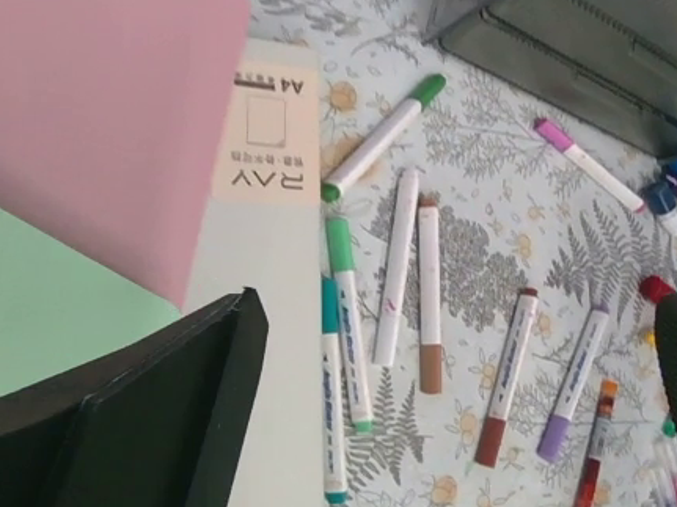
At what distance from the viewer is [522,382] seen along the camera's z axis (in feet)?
1.498

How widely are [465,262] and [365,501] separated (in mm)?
160

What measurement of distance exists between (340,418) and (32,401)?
0.987ft

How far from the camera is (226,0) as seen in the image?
1.215 feet

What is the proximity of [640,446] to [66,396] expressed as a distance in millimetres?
502

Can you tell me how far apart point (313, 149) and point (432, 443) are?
0.193 meters

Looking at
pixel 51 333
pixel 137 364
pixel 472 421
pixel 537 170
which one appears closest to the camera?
pixel 137 364

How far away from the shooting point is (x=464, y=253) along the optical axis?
44.7 cm

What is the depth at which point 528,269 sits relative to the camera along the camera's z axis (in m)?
0.471

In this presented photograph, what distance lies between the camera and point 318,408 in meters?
0.371

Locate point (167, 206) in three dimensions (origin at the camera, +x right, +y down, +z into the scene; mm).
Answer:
(-82, -24, 354)

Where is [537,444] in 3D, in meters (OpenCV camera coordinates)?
(0.138, 0.133, 0.456)

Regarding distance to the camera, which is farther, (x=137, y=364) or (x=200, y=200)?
(x=200, y=200)

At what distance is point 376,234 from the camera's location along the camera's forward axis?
0.421 meters

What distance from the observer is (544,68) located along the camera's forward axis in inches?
17.42

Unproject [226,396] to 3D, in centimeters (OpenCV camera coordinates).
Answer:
(-2.0, 2.6, 13.3)

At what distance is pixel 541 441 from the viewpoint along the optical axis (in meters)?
0.457

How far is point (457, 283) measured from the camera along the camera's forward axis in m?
0.443

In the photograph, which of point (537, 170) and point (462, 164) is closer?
point (462, 164)

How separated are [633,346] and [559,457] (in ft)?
0.373

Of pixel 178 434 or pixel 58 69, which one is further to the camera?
pixel 58 69

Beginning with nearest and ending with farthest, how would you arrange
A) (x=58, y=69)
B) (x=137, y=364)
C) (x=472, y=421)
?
(x=137, y=364) → (x=58, y=69) → (x=472, y=421)

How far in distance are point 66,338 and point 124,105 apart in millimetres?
115
